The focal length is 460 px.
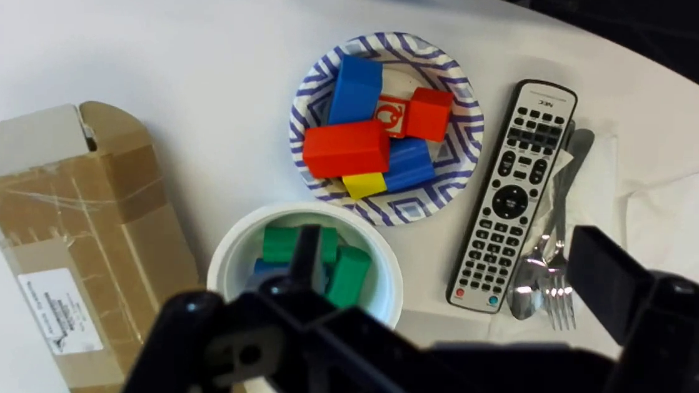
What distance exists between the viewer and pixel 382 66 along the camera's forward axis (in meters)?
0.37

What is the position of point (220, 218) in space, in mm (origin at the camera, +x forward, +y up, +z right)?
(407, -20, -114)

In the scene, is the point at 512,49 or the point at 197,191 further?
the point at 197,191

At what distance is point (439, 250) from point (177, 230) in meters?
0.23

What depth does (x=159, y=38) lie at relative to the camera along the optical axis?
366 mm

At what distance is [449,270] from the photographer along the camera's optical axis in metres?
0.42

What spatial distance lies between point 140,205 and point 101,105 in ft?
0.26

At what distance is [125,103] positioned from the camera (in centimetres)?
38.0

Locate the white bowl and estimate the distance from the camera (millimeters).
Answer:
(304,212), 361 millimeters

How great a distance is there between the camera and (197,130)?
386 mm

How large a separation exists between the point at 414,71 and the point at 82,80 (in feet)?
0.88

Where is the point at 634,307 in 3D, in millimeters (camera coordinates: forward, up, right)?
(123, -30, 77)

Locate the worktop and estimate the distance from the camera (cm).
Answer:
(203, 33), 36.4 cm

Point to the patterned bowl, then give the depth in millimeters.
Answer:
(463,120), 362 millimeters

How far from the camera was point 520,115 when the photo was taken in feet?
1.21

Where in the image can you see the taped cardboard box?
(97,227)

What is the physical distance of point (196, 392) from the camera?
85 millimetres

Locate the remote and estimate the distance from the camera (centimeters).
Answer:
(511,197), 38.3 centimeters

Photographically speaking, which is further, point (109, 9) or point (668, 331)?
point (109, 9)

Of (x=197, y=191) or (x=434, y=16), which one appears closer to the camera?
(x=434, y=16)

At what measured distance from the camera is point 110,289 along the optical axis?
0.36 metres

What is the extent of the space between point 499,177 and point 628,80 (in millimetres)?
132
